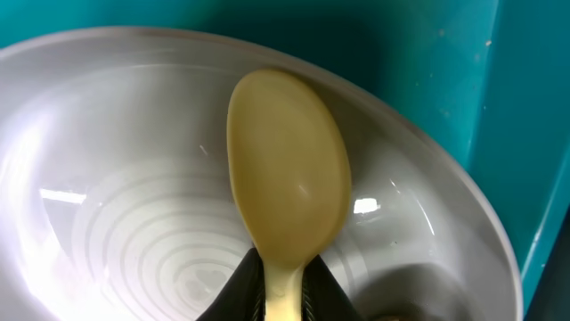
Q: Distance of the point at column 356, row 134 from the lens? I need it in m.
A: 0.078
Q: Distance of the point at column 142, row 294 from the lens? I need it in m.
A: 0.114
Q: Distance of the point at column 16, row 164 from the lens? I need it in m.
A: 0.096
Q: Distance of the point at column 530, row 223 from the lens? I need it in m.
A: 0.072
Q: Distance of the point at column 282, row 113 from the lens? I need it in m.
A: 0.072
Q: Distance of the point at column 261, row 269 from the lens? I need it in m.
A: 0.081
